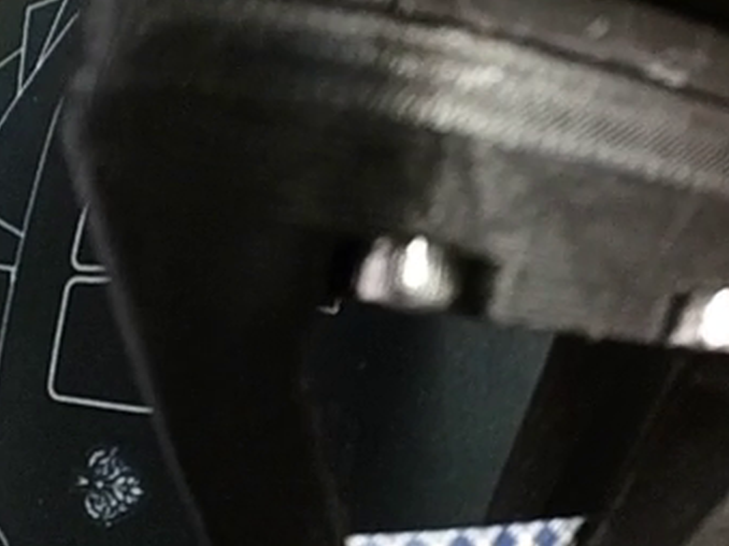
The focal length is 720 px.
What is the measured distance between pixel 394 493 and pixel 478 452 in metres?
0.021

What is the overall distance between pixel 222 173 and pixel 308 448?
0.018 m

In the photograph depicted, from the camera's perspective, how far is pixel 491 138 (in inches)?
1.48

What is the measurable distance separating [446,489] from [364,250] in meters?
0.126

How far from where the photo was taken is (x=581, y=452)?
7.2cm

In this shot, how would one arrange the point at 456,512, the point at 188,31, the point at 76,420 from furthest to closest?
the point at 76,420 > the point at 456,512 > the point at 188,31

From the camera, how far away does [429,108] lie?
0.037 metres

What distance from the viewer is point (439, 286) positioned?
0.042 m

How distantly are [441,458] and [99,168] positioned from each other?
135mm

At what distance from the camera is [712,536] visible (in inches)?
1.98

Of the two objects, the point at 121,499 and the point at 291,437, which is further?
the point at 121,499

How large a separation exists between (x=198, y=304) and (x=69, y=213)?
0.573 ft

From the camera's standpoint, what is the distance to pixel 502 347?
0.163 m

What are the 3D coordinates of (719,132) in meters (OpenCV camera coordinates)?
(0.021, -0.009, 0.039)

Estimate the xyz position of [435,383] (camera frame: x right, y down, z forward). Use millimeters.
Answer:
(16, 25, 164)

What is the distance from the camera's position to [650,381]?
0.216 feet

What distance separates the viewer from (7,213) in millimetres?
201

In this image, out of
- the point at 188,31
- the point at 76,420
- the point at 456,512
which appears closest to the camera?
the point at 188,31

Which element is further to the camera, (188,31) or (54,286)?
(54,286)

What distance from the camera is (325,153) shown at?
0.121ft

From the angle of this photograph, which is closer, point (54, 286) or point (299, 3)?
point (299, 3)

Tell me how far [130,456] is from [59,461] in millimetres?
22

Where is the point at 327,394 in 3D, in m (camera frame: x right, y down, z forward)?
(-0.009, 0.028, 0.168)
